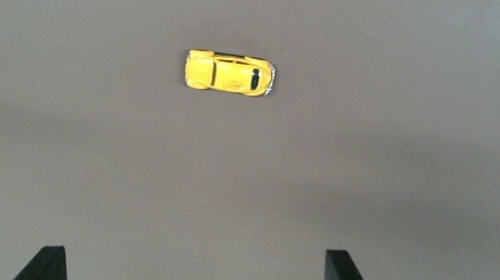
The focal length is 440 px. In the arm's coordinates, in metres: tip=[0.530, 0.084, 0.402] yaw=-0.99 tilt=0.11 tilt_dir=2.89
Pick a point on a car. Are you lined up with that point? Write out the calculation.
Car: at (228, 73)
Where the gripper would land: (240, 90)
Gap right in the image: about -0.015 m
Gap up in the image: about 0.022 m
Image right, in the arm's axes = (cos(yaw), sin(yaw)) = (cos(-0.99), sin(-0.99)) = (0.549, -0.836)
Image up, in the arm's axes = (-sin(yaw), cos(yaw)) = (0.836, 0.549)
Move = gap right * image right + gap up * image up = -0.015 * (0.549, -0.836) + 0.022 * (0.836, 0.549) = (0.010, 0.025) m
Goal = tip + move = (0.530, 0.084) + (0.010, 0.025) = (0.540, 0.109) m
Distance to move = sqrt(0.010^2 + 0.025^2) = 0.027 m
Lined up (within 0.02 m)? 0.027 >= 0.02, so no
